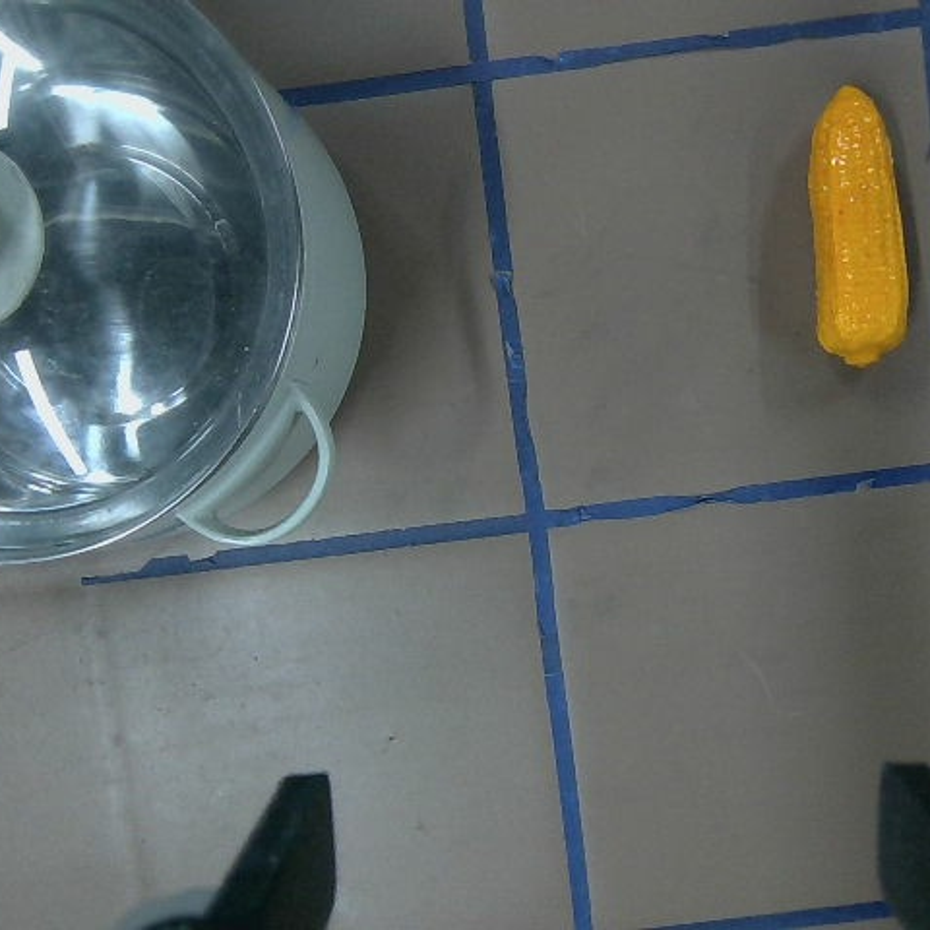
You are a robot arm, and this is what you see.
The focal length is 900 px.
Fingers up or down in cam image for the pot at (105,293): up
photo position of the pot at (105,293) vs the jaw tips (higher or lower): higher
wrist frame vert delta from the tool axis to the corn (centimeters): 14.3 up
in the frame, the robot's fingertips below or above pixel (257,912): above
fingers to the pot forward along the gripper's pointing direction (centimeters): 22.4
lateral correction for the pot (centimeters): 18.9 to the left
